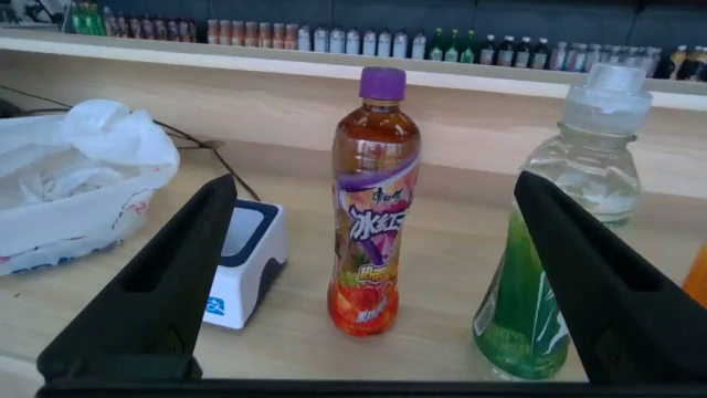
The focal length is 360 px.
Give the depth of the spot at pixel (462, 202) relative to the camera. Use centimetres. Approximately 53.5 cm.
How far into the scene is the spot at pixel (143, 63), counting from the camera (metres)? It's about 0.689 m away.
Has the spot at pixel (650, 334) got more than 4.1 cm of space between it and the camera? Yes
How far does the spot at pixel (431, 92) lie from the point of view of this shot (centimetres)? Maybe 57.5 cm.
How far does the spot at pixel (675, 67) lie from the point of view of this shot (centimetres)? About 160.3 cm.
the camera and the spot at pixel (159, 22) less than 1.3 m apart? No
